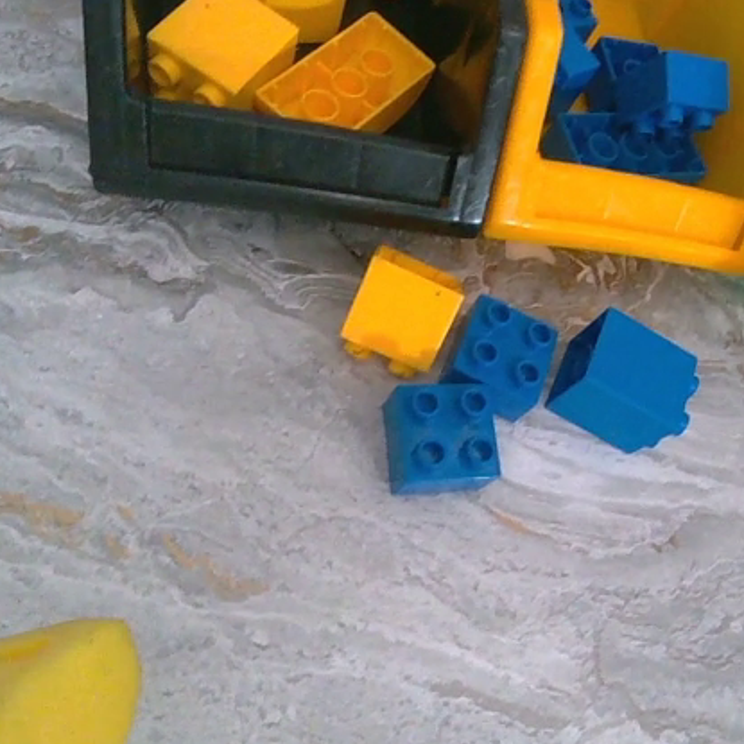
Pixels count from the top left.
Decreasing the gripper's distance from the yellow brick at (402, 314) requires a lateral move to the left.
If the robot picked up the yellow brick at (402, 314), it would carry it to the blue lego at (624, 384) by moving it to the right in the frame.
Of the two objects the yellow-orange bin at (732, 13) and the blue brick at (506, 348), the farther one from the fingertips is the yellow-orange bin.
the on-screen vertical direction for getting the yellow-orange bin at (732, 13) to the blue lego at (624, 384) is down
